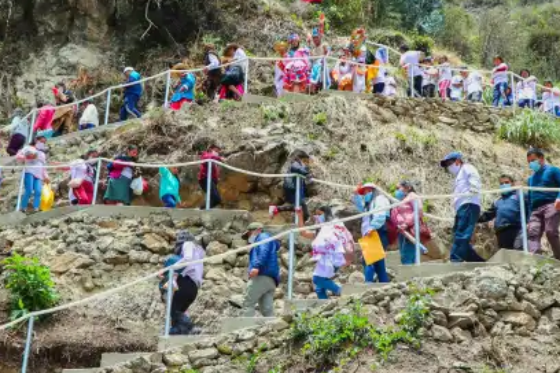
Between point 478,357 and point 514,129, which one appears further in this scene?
point 514,129

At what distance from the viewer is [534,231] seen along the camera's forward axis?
12.2 meters

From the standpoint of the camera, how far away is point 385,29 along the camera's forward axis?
30.3 metres

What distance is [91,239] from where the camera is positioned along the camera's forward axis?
1548cm

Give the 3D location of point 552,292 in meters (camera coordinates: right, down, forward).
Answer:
(2.92, 1.15, 11.68)

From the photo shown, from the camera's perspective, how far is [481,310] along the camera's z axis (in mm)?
11091

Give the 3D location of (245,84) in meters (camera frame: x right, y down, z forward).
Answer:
(-0.64, -1.85, 19.29)

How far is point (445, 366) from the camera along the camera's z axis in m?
10.2

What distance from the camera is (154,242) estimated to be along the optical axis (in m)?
15.4

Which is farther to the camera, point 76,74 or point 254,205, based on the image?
point 76,74

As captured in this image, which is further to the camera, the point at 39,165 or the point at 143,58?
the point at 143,58

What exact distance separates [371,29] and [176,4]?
7.92 meters

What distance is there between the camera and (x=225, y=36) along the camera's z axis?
76.2 ft

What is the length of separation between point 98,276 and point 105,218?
48.9 inches

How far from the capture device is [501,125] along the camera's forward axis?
20.3 meters

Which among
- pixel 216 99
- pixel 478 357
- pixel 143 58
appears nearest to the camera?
pixel 478 357

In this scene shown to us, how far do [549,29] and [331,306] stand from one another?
2698cm

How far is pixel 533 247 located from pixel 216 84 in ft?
28.9

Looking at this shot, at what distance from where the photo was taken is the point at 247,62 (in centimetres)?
2000

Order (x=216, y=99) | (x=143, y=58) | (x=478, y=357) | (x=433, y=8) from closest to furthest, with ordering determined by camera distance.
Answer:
(x=478, y=357)
(x=216, y=99)
(x=143, y=58)
(x=433, y=8)

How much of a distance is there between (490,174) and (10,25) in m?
11.1

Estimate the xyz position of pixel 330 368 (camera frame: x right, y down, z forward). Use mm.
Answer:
(493, 1803, 10558)

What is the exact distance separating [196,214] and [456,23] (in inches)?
858
